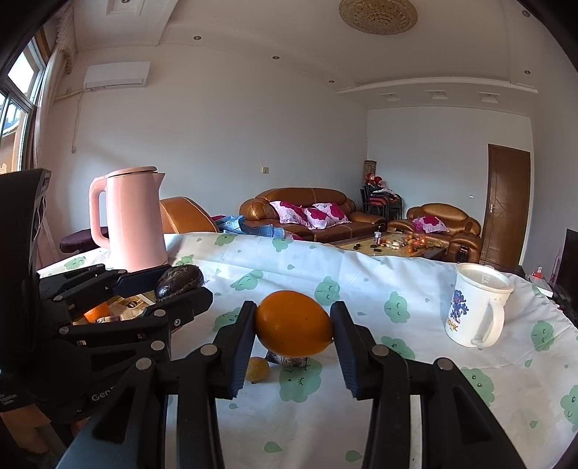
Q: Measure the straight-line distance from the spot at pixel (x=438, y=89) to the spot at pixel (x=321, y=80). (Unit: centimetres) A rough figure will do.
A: 205cm
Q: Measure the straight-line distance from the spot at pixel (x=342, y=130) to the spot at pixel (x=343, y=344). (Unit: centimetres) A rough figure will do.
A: 444cm
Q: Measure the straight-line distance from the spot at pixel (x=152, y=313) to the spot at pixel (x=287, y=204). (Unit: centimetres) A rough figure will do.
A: 268cm
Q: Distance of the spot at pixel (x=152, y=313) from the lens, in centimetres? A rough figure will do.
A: 10cm
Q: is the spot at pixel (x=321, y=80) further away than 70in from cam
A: Yes
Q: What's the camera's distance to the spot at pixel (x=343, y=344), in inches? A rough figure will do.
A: 3in
